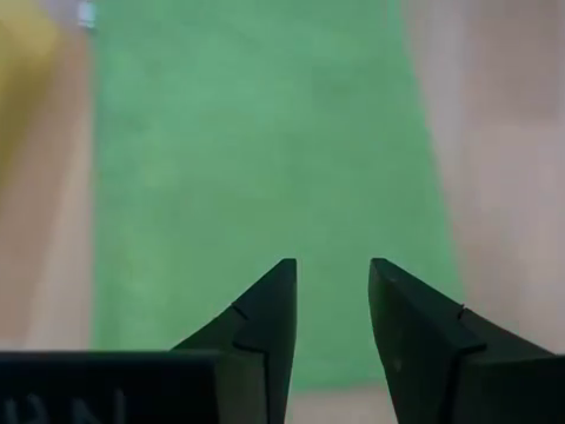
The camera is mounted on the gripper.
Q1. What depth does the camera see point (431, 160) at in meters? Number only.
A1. 0.180

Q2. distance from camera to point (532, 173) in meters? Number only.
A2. 0.165

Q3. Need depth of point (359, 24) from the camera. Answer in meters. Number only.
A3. 0.210

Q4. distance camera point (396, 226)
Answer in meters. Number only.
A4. 0.176

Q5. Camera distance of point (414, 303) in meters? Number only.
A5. 0.075

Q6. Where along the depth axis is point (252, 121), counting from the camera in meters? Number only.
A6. 0.214

